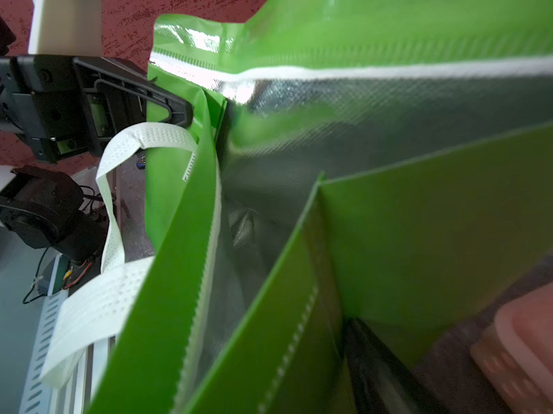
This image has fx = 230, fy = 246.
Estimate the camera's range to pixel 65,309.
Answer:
0.102 meters
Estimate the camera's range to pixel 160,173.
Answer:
0.151 meters
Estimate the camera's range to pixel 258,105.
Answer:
0.101 meters
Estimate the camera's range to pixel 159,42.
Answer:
0.155 meters
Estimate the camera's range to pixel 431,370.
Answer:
0.216 meters
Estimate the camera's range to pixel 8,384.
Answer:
0.281 meters
